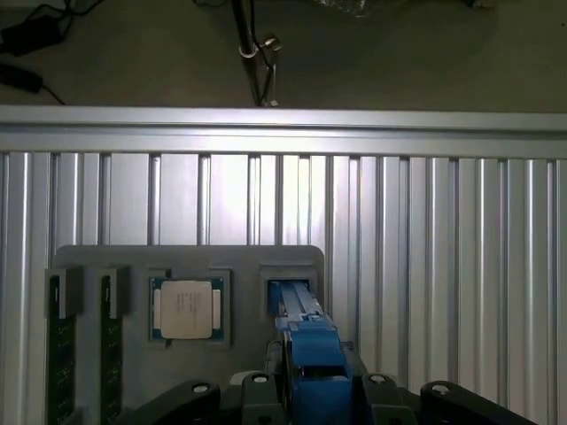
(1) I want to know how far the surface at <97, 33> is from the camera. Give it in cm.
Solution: I'd estimate 111.4 cm.
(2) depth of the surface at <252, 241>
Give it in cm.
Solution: That's 27.4 cm.
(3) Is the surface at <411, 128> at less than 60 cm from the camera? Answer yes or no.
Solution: yes
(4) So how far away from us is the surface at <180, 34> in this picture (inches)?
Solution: 44.1 in.
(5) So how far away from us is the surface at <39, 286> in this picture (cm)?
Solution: Its depth is about 27.1 cm.
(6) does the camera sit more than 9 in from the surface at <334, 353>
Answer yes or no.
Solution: no
